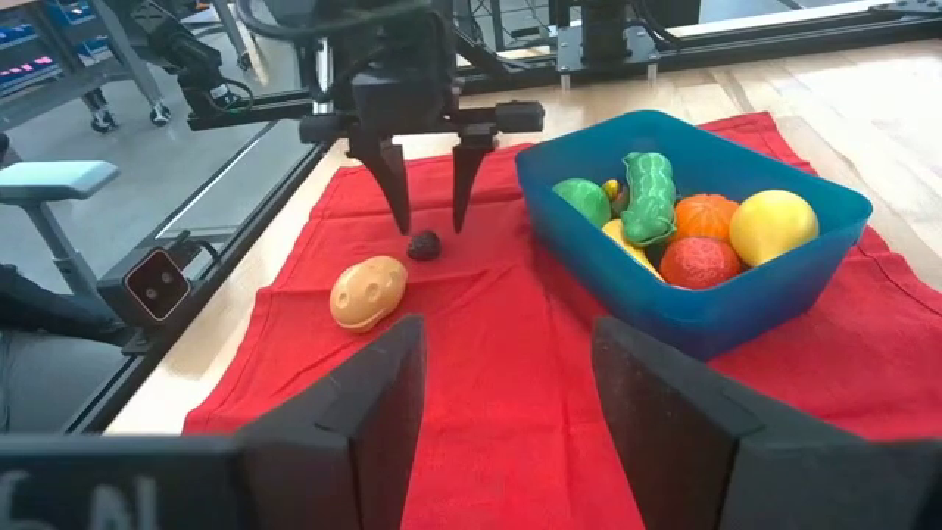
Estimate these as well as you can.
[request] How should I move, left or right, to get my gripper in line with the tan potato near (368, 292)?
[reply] left
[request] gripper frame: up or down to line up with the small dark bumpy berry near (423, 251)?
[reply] down
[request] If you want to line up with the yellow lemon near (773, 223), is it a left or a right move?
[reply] right
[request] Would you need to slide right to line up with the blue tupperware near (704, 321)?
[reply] yes
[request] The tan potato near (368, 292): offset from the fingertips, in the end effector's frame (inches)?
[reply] left by 3.0, down by 2.9, forward by 7.6
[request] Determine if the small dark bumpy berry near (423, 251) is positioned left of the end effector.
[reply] yes
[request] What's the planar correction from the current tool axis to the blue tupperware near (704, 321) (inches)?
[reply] right by 4.1, down by 2.0
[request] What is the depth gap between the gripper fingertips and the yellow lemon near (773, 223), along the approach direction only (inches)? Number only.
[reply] 6.0
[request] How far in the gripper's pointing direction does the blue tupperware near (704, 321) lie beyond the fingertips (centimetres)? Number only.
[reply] 11.0
